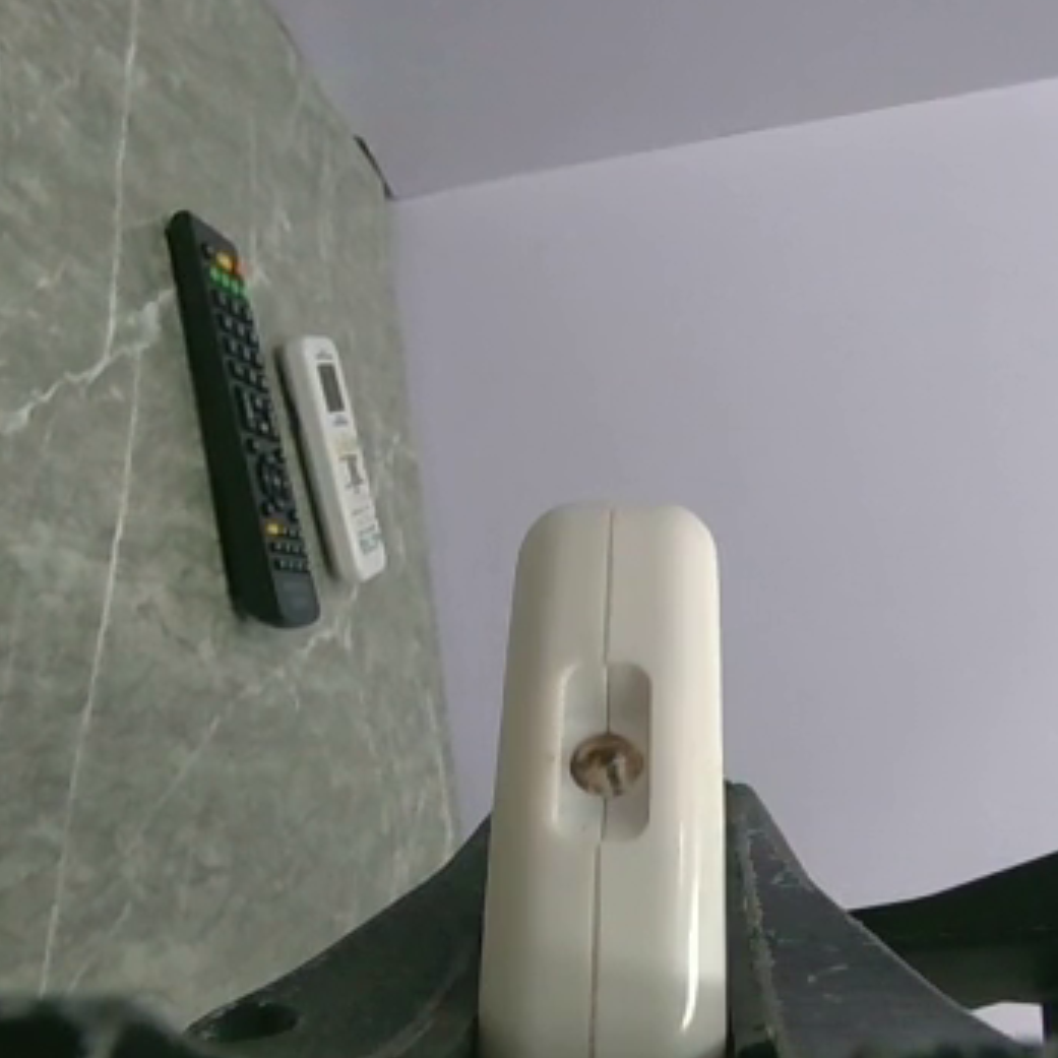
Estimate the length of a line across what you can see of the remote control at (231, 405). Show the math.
True size ≈ 18.7 cm
Endpoints: (187, 210), (281, 626)
Size in pixels = √((281 - 187)² + (626 - 210)²) = 426 px
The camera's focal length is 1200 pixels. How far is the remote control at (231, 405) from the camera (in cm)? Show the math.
Distance = focal length × true size / size in pixels = 1200 × 18.7 / 426 = 52.7 cm
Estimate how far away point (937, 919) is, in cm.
19.4
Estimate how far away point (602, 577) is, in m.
0.095
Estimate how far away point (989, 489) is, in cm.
87.3
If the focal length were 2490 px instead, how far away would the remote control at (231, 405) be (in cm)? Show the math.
Distance = focal length × true size / size in pixels = 2490 × 18.7 / 426 = 109.3 cm
